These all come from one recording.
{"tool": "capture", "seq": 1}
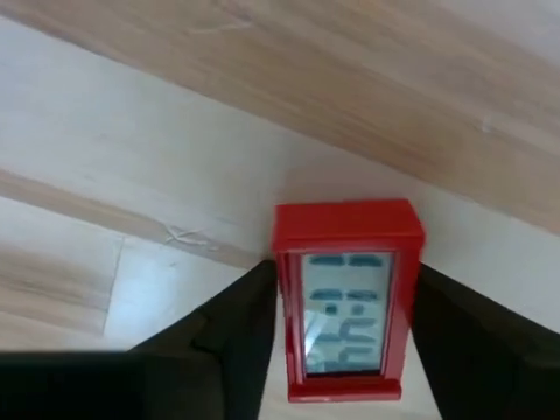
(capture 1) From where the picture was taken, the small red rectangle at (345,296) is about 8.0 centimetres away.
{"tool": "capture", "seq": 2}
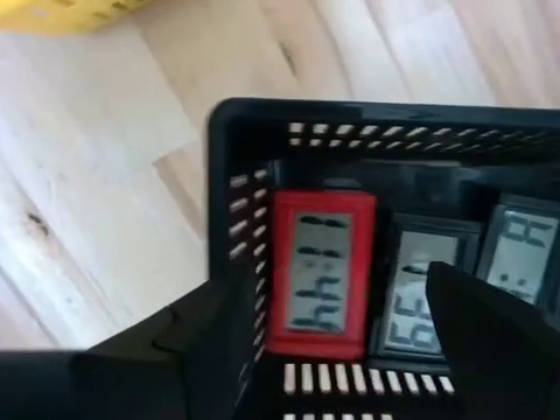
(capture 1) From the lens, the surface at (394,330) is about 8.3 centimetres away.
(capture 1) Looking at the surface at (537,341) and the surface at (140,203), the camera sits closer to the surface at (537,341).
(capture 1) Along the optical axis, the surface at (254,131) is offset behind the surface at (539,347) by 2.1 centimetres.
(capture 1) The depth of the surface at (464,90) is 7.2 centimetres.
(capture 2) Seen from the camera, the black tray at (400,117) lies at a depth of 9.1 centimetres.
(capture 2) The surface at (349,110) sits 9.1 centimetres from the camera.
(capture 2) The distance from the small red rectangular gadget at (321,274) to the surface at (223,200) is 5.9 centimetres.
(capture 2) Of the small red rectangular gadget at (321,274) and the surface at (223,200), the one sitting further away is the small red rectangular gadget at (321,274).
